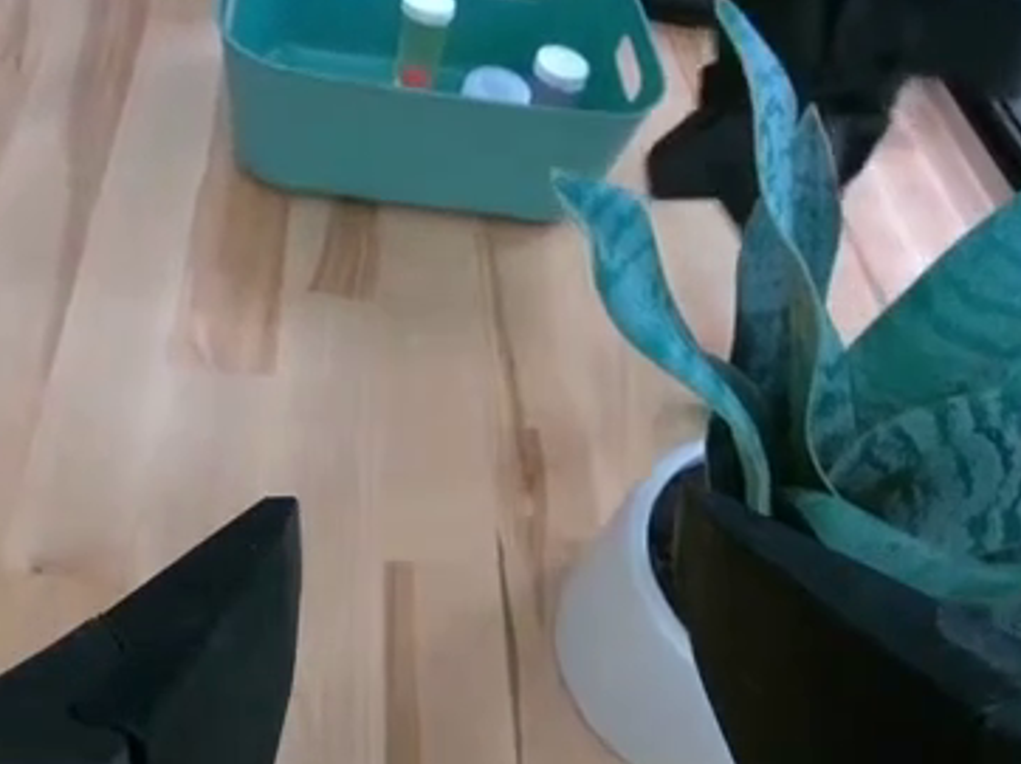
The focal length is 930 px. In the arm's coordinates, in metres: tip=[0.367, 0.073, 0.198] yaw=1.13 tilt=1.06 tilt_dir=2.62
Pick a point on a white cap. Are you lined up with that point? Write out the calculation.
White cap: pixel (430, 7)
Going straight down, the gripper lands: below the picture
Error right in the picture ≈ 0.013 m
Error up in the picture ≈ 0.382 m
Picture right, in the arm's axes = (cos(yaw), sin(yaw)) = (cos(1.13), sin(1.13)) = (0.427, 0.904)
Picture up, in the arm's axes = (-sin(yaw), cos(yaw)) = (-0.904, 0.427)
Move = error right × picture right + error up × picture up = 0.013 × (0.427, 0.904) + 0.382 × (-0.904, 0.427) = (-0.340, 0.175) m
Target = tip + move = (0.367, 0.073) + (-0.340, 0.175) = (0.027, 0.248) m
Length of the move = √((-0.340)² + 0.175²) = 0.382 m
Lined up (within 0.02 m)? 0.382 ≥ 0.02, so no
